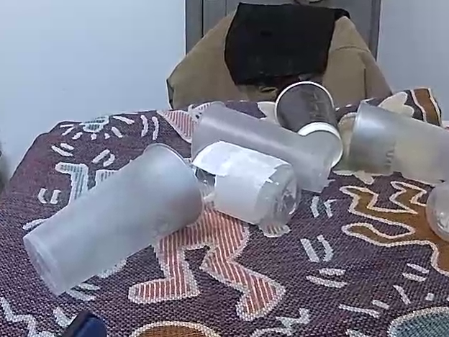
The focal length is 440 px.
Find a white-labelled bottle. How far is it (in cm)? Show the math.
Position in the image: (250, 179)
Edge pixels: (193, 161), (297, 206)
Span in the image = sqrt((297 - 193)^2 + (206 - 161)^2) = 113 px
Real span: about 11.6 cm
Depth = focal length * real span / span in the image = 440 * 11.6 / 113 = 45.2 cm
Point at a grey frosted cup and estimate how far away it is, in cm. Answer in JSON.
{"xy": [415, 147], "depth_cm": 54.2}
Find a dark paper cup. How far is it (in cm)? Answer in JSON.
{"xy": [311, 111], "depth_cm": 58.9}
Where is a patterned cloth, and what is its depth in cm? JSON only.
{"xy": [282, 276], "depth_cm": 37.2}
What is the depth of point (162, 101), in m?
1.88
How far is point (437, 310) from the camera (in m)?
0.34
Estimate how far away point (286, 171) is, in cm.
43.3
